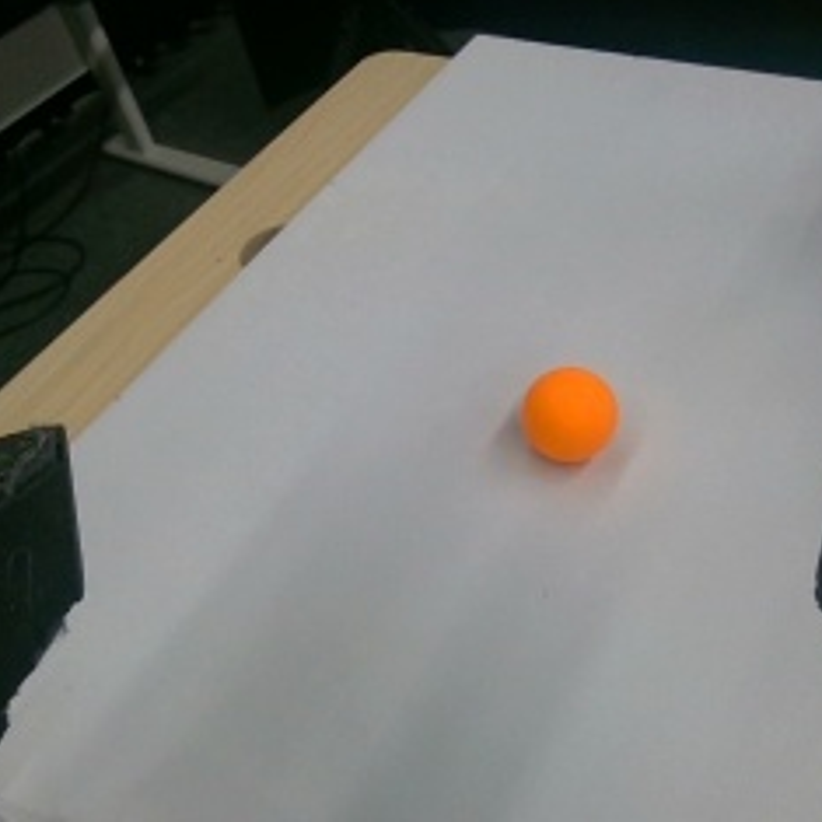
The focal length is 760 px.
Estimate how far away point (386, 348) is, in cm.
40.7
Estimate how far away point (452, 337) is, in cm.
40.3
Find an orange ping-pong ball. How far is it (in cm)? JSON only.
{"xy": [568, 411], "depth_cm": 31.3}
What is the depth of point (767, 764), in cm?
25.4
